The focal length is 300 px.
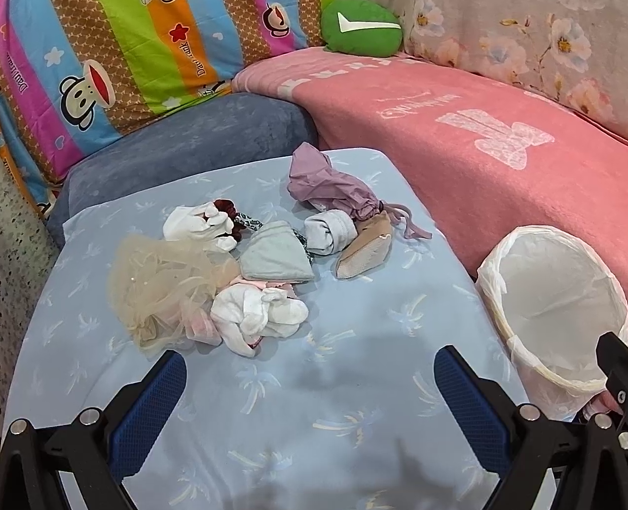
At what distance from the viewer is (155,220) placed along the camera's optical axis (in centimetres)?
47.0

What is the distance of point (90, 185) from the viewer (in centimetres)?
61.3

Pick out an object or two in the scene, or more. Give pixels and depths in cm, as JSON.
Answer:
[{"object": "white crumpled wad", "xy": [201, 229], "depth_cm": 36.3}, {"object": "pink blanket", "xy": [501, 163], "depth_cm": 43.0}, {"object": "mauve drawstring pouch", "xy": [329, 182], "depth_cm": 37.1}, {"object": "lined bin", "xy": [556, 306], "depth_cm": 39.0}, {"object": "rolled white sock", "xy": [331, 234], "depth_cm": 34.9}]

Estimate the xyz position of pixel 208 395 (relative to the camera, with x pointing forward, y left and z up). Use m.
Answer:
(0.259, 0.102, -0.136)

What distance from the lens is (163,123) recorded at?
2.830 ft

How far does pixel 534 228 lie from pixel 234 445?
1.502ft

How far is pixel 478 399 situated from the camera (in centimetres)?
7.4

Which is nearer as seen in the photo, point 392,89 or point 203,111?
point 392,89

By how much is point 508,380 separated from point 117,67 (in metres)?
1.144

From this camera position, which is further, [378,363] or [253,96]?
[253,96]

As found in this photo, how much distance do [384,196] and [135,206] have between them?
45.9cm

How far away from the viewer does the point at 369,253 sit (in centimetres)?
32.8

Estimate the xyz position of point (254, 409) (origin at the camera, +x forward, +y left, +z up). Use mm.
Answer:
(248, 54, -141)

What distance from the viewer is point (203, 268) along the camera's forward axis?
1.077 ft

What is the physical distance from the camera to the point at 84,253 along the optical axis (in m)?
0.439

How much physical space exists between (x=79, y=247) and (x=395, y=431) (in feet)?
1.947

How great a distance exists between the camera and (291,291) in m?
0.326

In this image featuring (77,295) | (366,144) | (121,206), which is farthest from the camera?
(366,144)
